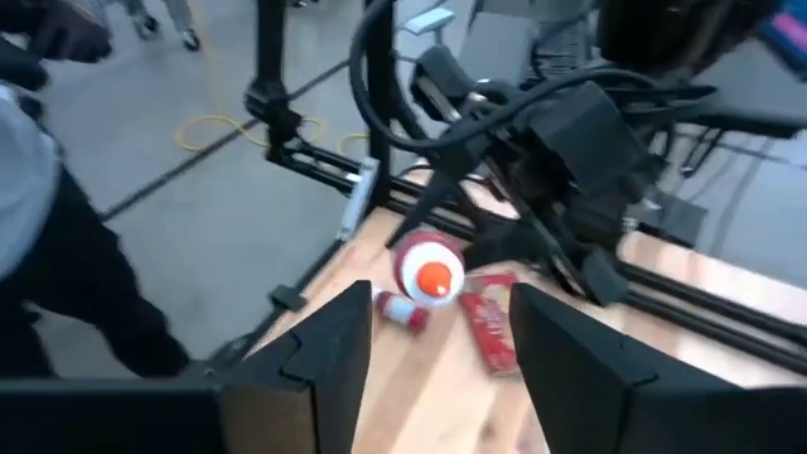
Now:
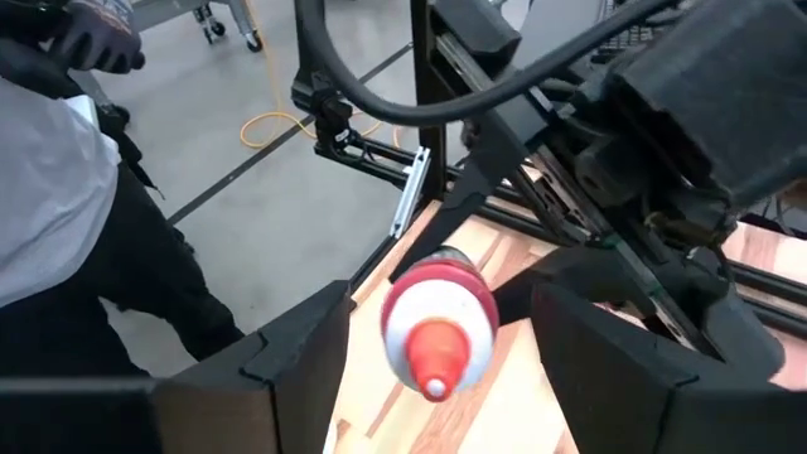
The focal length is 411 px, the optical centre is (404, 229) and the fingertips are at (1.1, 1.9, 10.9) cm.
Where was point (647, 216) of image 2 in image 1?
[553, 204]
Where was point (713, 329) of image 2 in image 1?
[587, 274]
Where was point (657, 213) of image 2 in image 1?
[560, 204]
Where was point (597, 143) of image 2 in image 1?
[522, 157]
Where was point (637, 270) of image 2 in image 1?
[546, 238]
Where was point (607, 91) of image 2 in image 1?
[525, 131]
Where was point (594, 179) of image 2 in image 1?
[520, 180]
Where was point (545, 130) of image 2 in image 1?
[490, 146]
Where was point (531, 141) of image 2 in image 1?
[482, 155]
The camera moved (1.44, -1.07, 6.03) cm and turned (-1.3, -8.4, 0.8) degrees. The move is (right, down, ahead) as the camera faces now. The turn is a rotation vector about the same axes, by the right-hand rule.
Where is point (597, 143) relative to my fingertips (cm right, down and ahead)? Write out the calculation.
Same point in image 1: (522, 157)
Lens distortion: small
Corrected for the turn = (522, 157) rotated by (1.3, 8.4, -0.8) degrees = (590, 141)
Shift in x = 590 - 597 = -7 px, too small to triangulate
Depth by eye ≈ 14.1 cm
Right of the camera = (x - centre x) × depth / focal length = (597 - 404) × 14.1 / 411 = 6.6 cm
Down from the camera = (y - centre y) × depth / focal length = (143 - 229) × 14.1 / 411 = -3.0 cm
From the fingertips = (right, down, depth) - fingertips = (6.6, -3.0, 14.1) - (1.1, 1.9, 10.9) = (5.5, -4.9, 3.2) cm
Would closing now pinch that exact spot? no
